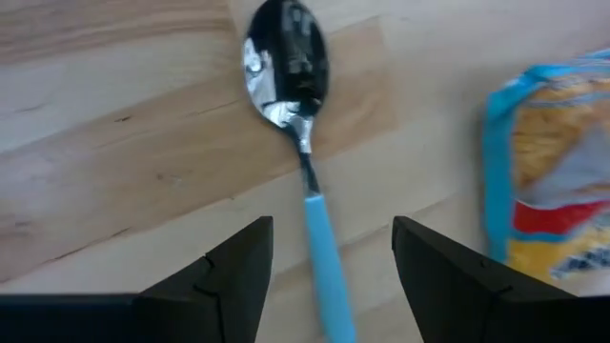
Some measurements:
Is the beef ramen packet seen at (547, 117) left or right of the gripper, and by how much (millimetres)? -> Roughly 73 mm to the right for the beef ramen packet seen at (547, 117).
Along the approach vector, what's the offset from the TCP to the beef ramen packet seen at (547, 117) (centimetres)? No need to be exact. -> 1 cm forward.
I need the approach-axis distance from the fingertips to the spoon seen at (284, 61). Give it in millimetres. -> That'd be 7 mm.
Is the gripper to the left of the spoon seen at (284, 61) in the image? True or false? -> False
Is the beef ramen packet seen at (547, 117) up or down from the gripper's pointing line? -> In the end effector's frame, the vertical direction toward the beef ramen packet seen at (547, 117) is up.
